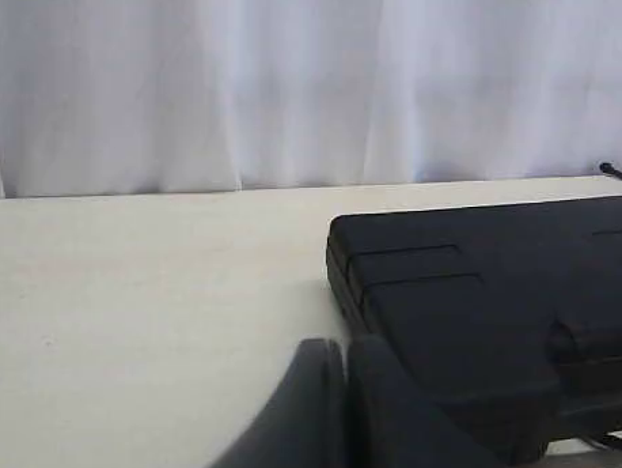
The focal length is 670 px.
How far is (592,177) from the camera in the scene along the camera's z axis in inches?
29.64

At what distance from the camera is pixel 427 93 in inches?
26.54

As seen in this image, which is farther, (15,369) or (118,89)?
(118,89)

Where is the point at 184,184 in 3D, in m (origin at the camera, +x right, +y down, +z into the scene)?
(-0.127, -0.050, 0.680)

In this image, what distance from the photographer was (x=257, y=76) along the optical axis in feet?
2.09

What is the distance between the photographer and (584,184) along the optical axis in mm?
736

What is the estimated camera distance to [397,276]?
1.410 feet

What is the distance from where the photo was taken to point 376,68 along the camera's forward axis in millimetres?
649

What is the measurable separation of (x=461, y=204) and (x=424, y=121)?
95 millimetres

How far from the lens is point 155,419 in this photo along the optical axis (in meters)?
0.40

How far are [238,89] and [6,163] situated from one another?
0.747 ft

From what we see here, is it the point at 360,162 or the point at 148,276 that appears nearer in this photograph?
the point at 148,276

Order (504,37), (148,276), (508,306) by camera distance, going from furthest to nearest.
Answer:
(504,37), (148,276), (508,306)

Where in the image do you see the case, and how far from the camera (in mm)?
(546, 301), 411 mm

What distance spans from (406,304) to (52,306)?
0.27 m

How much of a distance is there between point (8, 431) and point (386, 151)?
442 mm

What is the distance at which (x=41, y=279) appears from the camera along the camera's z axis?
53.5 centimetres

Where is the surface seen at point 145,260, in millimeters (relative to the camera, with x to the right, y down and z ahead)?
(-137, 22, 566)
